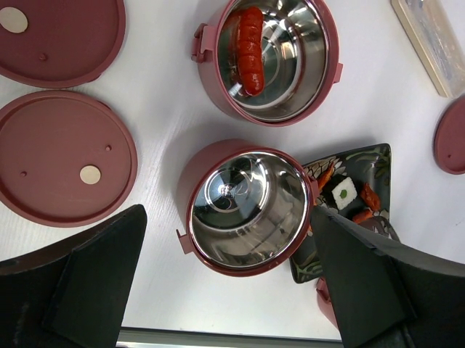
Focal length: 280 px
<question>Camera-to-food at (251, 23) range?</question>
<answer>30.9 centimetres.</answer>
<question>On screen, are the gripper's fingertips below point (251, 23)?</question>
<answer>Yes.</answer>
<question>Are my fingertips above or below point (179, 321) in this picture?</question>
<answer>Above.</answer>
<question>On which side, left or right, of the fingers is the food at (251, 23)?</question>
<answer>Right.</answer>
